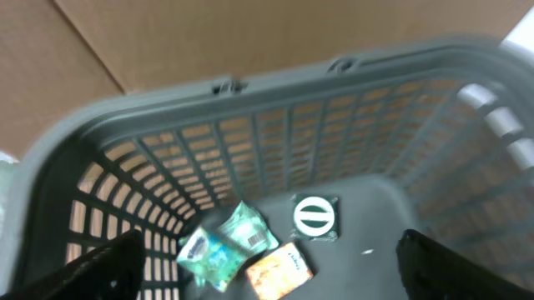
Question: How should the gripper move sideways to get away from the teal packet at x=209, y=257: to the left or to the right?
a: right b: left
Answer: a

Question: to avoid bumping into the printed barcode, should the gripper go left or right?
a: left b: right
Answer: b

